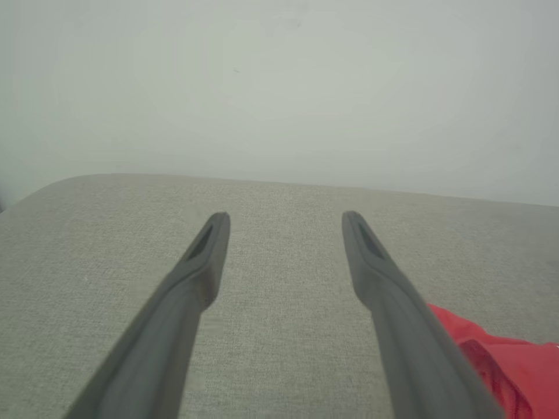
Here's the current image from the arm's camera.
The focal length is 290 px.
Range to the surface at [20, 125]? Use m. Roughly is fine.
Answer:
Approximately 0.66 meters.
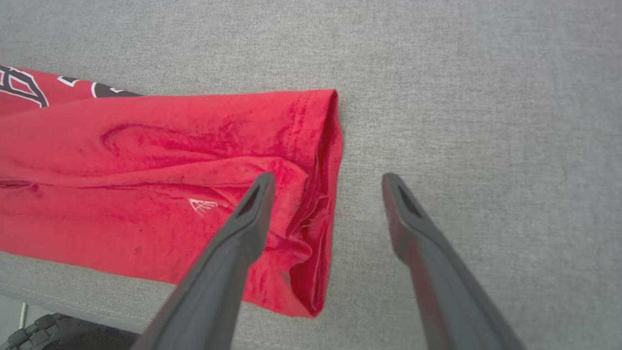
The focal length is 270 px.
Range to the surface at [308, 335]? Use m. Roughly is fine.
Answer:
Approximately 0.16 meters.
